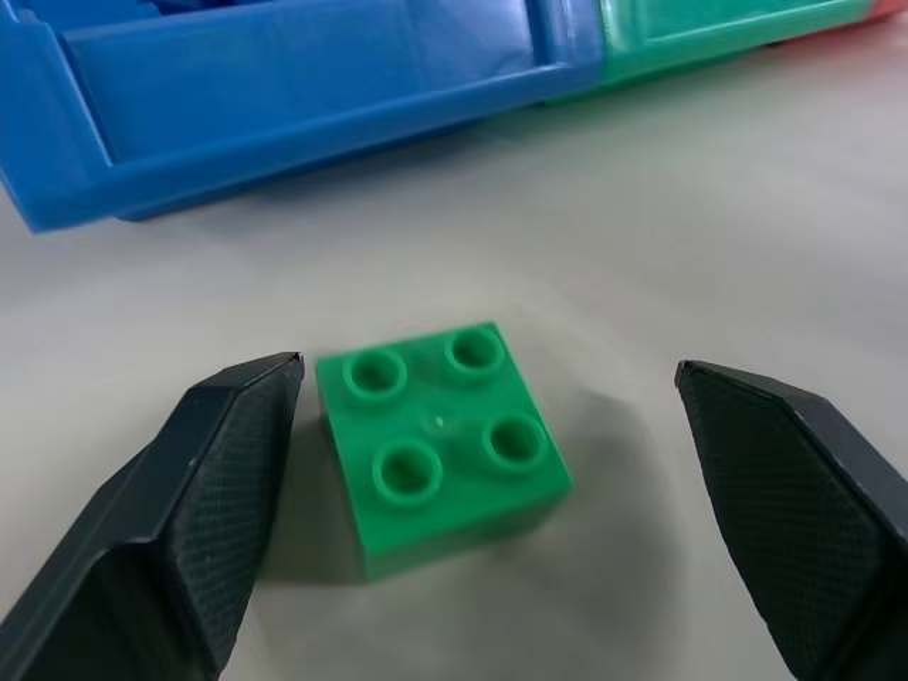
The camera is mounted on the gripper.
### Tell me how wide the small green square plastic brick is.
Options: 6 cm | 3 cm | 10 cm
3 cm

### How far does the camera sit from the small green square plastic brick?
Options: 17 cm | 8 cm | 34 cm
8 cm

